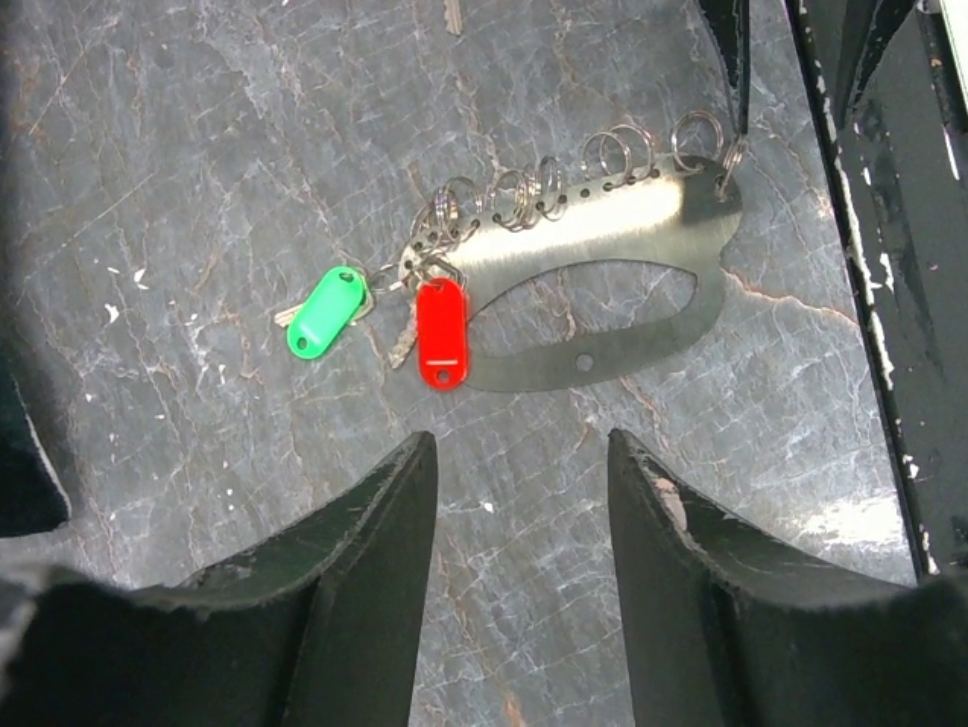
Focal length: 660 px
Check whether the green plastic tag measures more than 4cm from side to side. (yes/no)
No

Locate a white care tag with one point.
White care tag not found

